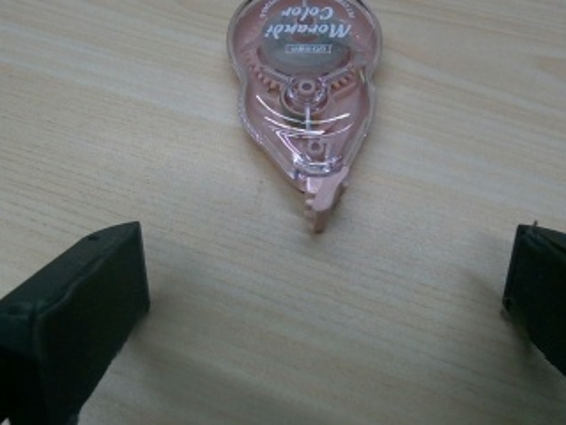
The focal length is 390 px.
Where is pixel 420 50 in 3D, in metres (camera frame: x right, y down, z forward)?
(0.051, -0.060, 0.142)

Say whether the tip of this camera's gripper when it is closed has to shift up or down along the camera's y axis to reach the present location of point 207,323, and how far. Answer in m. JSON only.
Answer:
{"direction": "down", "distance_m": 0.022}

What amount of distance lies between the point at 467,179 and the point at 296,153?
2.11 inches

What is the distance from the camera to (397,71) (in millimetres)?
137

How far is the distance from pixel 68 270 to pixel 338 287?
6.4 centimetres

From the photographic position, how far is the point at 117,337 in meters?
0.074

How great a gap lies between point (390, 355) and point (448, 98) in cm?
8.9

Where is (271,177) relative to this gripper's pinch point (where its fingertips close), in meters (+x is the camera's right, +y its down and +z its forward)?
(-0.015, -0.017, 0.005)

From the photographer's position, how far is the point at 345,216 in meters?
0.111

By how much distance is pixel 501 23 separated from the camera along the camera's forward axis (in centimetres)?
14.8

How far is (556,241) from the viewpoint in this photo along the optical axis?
72 millimetres

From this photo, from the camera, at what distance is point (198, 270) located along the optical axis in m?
0.105

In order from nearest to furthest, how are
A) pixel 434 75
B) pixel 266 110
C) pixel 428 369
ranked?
pixel 428 369 < pixel 266 110 < pixel 434 75

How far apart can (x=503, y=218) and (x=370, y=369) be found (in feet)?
0.193

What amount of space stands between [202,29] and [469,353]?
0.466 ft

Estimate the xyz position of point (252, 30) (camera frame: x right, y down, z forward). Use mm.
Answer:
(-10, -61, 129)

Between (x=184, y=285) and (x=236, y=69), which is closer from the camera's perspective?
(x=184, y=285)

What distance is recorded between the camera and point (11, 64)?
5.57 inches

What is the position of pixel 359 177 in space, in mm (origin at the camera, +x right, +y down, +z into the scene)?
(24, -11, 117)

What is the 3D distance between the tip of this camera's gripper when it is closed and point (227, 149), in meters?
0.040

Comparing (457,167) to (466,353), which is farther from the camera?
(457,167)

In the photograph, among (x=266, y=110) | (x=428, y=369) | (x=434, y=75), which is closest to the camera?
(x=428, y=369)

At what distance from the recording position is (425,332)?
0.096 metres

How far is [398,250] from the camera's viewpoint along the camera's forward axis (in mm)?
106

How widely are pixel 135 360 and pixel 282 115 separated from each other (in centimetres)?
7.7

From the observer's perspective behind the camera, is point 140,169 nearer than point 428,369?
No

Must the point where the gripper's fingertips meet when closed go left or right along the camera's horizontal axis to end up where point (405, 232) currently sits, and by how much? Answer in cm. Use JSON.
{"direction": "right", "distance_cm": 2.4}
